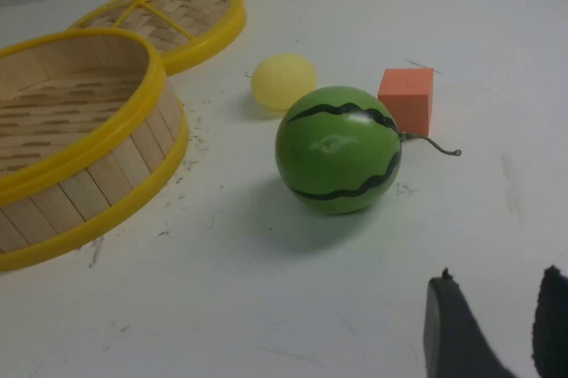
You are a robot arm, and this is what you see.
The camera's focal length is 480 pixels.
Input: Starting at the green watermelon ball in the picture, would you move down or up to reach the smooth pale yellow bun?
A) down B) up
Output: B
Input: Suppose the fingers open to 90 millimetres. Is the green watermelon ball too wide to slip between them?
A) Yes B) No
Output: B
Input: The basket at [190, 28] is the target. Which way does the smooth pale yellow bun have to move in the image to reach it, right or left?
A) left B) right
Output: A
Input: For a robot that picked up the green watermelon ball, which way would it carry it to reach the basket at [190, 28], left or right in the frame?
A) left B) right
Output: A
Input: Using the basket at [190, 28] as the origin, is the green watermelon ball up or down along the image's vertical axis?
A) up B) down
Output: B
